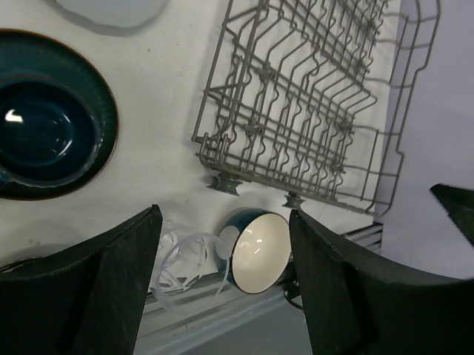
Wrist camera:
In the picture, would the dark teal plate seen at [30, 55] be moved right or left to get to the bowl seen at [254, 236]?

right

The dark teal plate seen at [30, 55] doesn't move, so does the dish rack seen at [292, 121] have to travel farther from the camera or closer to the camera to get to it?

closer

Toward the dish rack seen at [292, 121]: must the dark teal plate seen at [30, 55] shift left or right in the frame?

right

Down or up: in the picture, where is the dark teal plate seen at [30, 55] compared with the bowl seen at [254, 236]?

up

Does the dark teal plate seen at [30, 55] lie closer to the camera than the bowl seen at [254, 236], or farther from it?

closer

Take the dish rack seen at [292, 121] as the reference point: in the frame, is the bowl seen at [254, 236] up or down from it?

down

